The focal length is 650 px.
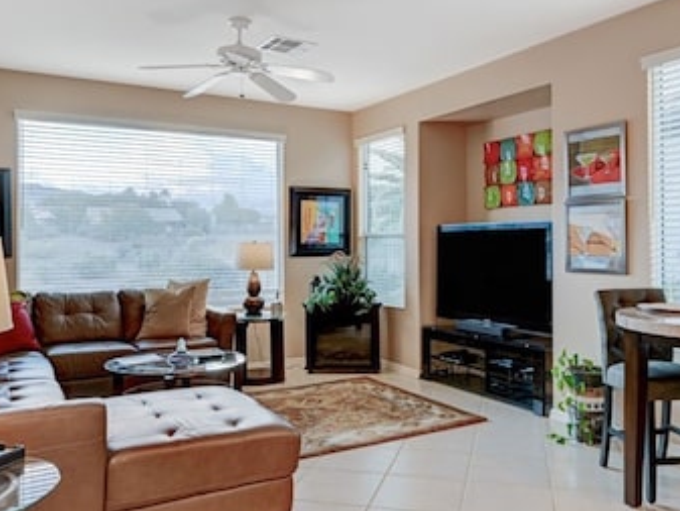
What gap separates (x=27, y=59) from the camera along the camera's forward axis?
16.4 feet

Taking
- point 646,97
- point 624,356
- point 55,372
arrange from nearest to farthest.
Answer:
point 624,356 → point 646,97 → point 55,372

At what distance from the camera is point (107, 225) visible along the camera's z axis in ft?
18.7

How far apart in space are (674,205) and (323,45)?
2518mm

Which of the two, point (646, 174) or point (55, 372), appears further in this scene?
point (55, 372)

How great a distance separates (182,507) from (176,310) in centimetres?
294

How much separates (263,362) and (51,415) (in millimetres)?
3900

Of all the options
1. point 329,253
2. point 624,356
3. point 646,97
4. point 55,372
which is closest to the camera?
point 624,356

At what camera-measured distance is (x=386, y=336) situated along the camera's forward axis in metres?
6.38

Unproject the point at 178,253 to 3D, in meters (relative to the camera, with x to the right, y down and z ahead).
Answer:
(-1.46, -0.02, 5.97)

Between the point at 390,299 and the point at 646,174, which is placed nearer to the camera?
the point at 646,174

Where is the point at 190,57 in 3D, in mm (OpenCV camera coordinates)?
(-1129, -1508, 4980)

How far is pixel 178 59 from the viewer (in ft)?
16.5

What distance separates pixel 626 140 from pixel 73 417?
10.9 feet

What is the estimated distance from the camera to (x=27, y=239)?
212 inches

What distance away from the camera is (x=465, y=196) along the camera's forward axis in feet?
20.0

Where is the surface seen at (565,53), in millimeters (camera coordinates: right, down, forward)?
(1521, -1356, 4285)

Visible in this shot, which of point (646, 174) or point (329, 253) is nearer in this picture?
point (646, 174)

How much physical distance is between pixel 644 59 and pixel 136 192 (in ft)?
13.7

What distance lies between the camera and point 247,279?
20.7ft

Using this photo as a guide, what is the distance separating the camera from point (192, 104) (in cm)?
601

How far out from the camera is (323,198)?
6.61m

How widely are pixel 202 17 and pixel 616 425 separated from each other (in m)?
3.56
